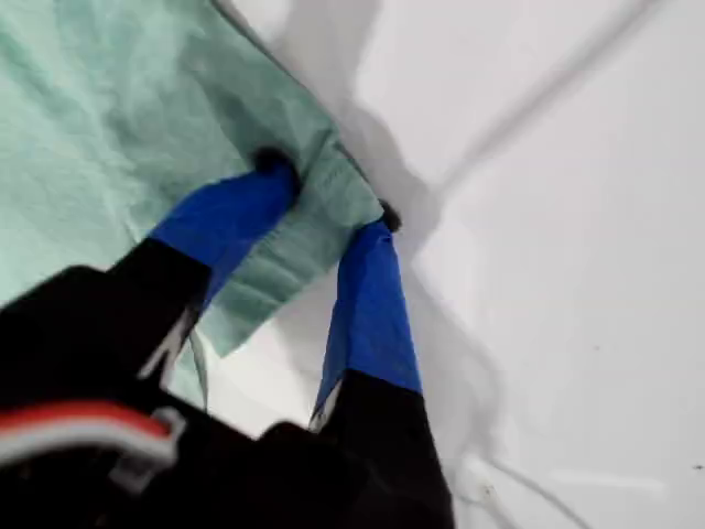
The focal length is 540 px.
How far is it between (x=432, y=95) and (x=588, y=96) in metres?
0.040

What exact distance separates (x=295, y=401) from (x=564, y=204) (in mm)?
154

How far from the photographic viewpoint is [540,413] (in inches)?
8.16

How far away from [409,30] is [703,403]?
0.504 ft

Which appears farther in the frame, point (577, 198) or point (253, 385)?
point (253, 385)

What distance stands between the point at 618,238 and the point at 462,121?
0.057 meters

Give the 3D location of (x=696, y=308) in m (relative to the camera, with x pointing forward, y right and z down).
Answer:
(0.163, 0.104, 0.013)

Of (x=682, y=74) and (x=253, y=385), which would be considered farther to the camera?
(x=253, y=385)

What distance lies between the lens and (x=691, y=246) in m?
0.153

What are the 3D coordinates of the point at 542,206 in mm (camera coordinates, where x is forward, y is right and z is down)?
(160, 57, -17)

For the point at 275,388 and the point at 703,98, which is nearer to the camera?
the point at 703,98

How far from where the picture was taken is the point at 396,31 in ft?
0.476

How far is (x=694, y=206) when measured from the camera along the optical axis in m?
0.147

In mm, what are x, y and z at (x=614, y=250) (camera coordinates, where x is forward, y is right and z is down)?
(161, 78, -4)

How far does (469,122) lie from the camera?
0.499ft

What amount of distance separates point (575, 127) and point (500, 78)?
24mm

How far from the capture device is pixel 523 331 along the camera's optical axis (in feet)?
0.616

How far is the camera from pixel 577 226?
0.160 metres

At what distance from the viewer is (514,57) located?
140 millimetres

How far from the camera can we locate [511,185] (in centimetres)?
15.9
